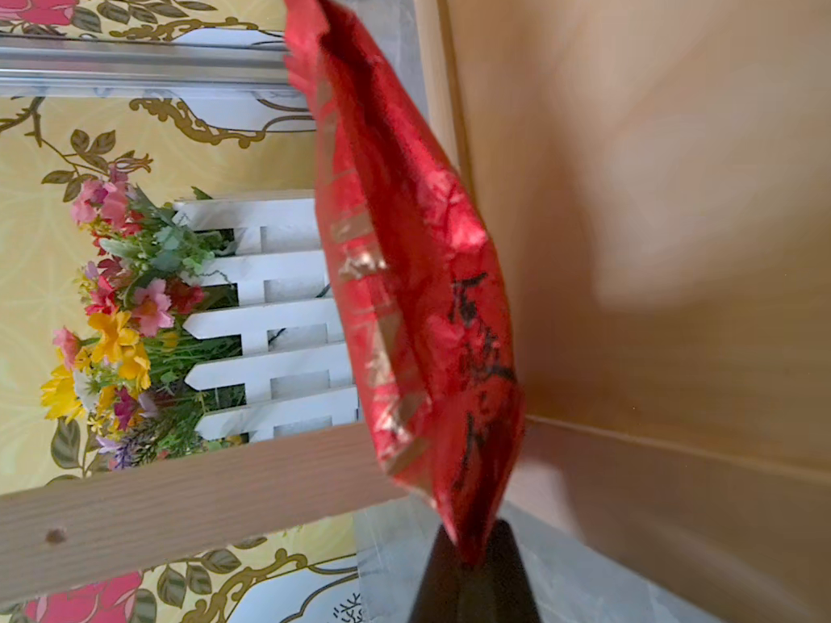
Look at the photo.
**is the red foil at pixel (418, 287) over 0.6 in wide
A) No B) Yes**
B) Yes

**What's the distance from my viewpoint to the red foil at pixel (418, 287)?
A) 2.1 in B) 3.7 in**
B) 3.7 in

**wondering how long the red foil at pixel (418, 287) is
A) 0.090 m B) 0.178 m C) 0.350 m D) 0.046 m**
A) 0.090 m

